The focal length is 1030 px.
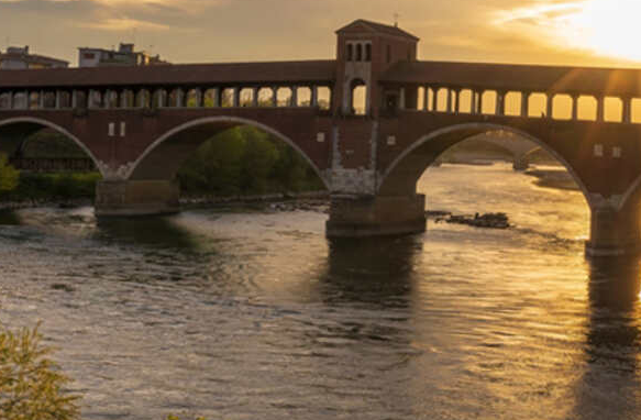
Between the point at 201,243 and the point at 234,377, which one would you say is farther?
the point at 201,243

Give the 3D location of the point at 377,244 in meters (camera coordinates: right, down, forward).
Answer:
(2.85, 1.70, 51.02)

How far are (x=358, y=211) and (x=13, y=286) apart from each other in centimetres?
2250

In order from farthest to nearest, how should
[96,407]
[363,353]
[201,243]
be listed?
[201,243] → [363,353] → [96,407]

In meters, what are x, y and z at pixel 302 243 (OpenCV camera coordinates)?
(-0.85, 1.63, 50.75)

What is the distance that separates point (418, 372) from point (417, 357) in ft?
5.28

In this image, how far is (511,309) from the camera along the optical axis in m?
33.6

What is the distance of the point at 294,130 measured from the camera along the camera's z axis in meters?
57.0

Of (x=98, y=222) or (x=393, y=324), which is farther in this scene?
(x=98, y=222)

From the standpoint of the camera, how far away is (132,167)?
203 ft

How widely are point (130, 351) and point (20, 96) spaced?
50909 mm

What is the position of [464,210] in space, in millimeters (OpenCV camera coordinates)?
(9820, 28, 69614)

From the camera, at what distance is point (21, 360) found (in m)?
12.2

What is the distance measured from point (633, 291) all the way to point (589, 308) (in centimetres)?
462

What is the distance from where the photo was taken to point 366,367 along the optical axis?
2551cm

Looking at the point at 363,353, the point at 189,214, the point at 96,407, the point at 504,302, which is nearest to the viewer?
the point at 96,407

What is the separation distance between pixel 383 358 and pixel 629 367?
6251 mm

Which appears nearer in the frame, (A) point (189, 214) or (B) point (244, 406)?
(B) point (244, 406)

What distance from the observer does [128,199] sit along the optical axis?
204 feet

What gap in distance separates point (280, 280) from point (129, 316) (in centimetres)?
874

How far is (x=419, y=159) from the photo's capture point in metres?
55.3

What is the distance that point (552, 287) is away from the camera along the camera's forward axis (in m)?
38.4

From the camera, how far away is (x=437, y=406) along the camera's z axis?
72.2ft
